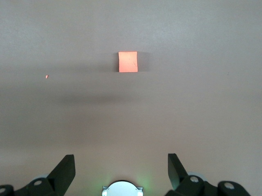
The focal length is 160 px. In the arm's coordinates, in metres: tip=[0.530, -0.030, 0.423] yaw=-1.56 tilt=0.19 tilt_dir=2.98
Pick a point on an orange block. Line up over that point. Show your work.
Orange block: pixel (128, 62)
Spot straight below the gripper: (131, 79)
Error right in the image ≈ -0.008 m
Error up in the image ≈ 0.065 m
Image right, in the arm's axes = (cos(yaw), sin(yaw)) = (cos(-1.56), sin(-1.56)) = (0.011, -1.000)
Image up, in the arm's axes = (-sin(yaw), cos(yaw)) = (1.000, 0.011)
Move = error right * image right + error up * image up = -0.008 * (0.011, -1.000) + 0.065 * (1.000, 0.011) = (0.065, 0.009) m
New position = tip + move = (0.530, -0.030) + (0.065, 0.009) = (0.595, -0.021) m
Distance to move = sqrt(0.065^2 + 0.009^2) = 0.066 m
Already lined up (within 0.02 m)? 0.066 >= 0.02, so no
